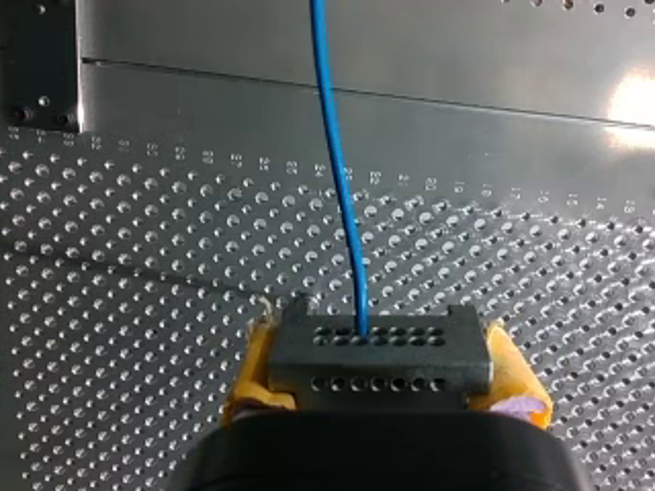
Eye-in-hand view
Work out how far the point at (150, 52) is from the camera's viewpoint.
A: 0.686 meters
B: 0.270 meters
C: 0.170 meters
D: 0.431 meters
D

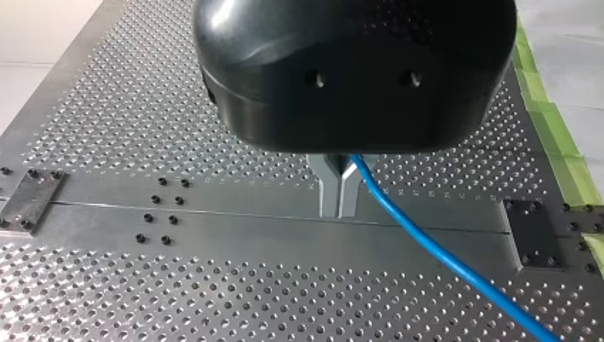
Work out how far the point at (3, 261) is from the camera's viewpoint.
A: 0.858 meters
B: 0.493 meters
B

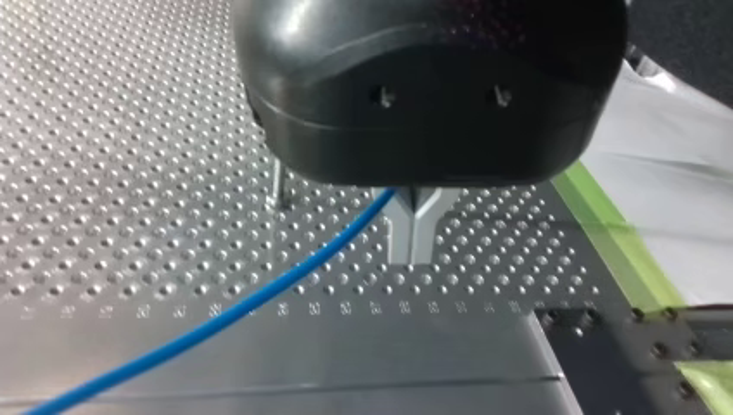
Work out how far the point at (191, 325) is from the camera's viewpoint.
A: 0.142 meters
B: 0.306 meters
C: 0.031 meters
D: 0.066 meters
B

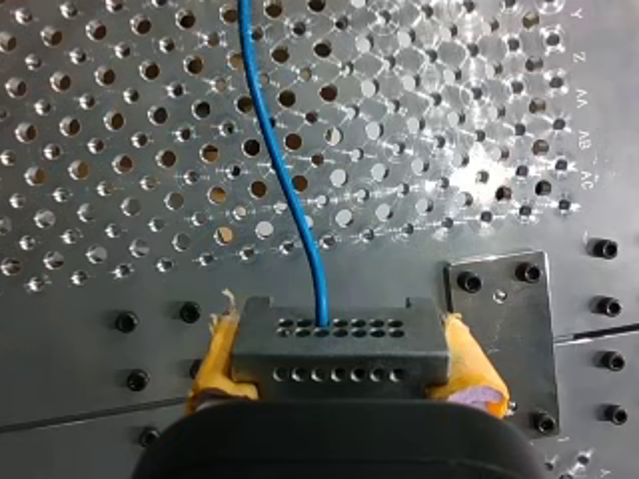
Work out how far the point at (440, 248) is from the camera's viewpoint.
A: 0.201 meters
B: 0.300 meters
B

